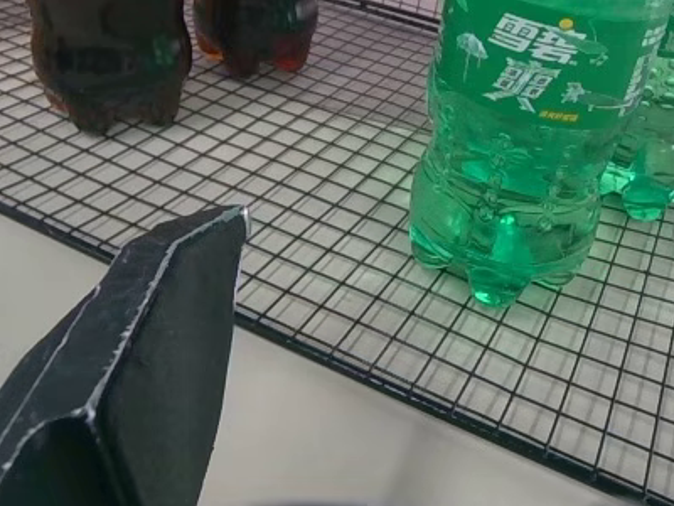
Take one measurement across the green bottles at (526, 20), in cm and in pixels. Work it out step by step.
Physical size: about 6.2 cm
Endpoints: (442, 6), (658, 43)
Size in pixels = sqrt((658 - 442)^2 + (43 - 6)^2) = 219 px
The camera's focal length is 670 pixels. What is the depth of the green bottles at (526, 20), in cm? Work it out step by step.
Distance from the camera = focal length * physical size / size in pixels = 670 * 6.2 / 219 = 19.0 cm
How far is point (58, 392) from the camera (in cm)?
5.9
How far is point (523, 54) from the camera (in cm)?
18.0
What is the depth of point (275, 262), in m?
0.236
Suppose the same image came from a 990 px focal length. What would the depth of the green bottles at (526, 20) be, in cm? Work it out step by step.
Distance from the camera = focal length * physical size / size in pixels = 990 * 6.2 / 219 = 28.0 cm
